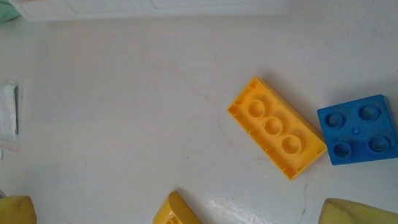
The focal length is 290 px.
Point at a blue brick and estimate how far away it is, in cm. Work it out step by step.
Position in the image: (359, 131)
Edges: (352, 100), (367, 161)
Apparent size = sqrt((367 - 352)^2 + (161 - 100)^2) = 63 px
Physical size: about 3.1 cm
Depth = focal length * physical size / apparent size = 290 * 3.1 / 63 = 14.3 cm
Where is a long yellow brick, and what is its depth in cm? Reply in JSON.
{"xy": [275, 127], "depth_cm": 18.6}
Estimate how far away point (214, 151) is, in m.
0.23
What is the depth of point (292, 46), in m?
0.19
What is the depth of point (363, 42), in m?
0.16
